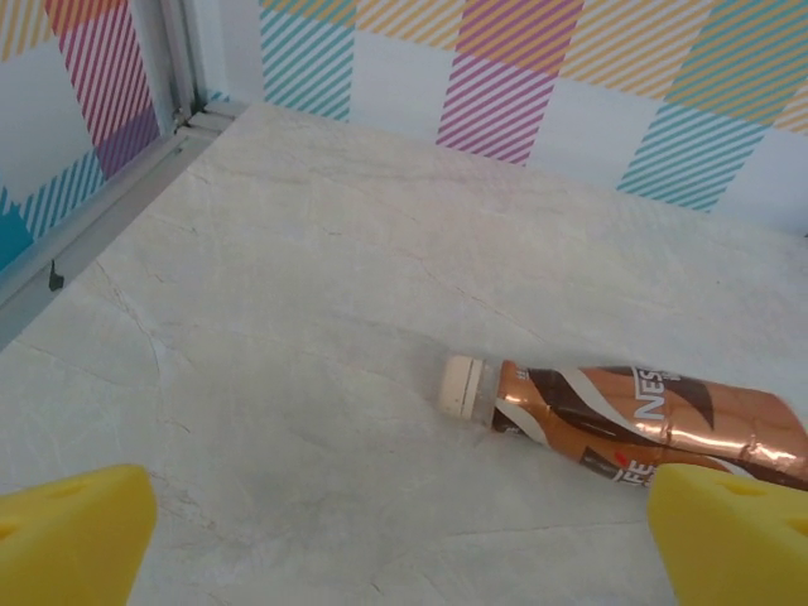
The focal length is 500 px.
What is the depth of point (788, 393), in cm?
31.0
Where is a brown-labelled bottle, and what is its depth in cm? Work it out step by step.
Pixel: (631, 423)
Endpoints: (621, 481), (628, 366)
Size in pixels = √((628 − 621)² + (481 − 366)²) = 115 px
Physical size ≈ 5.4 cm
Depth = focal length × physical size / size in pixels = 500 × 5.4 / 115 = 23.5 cm
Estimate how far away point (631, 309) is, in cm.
34.3
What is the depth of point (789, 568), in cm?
6.2
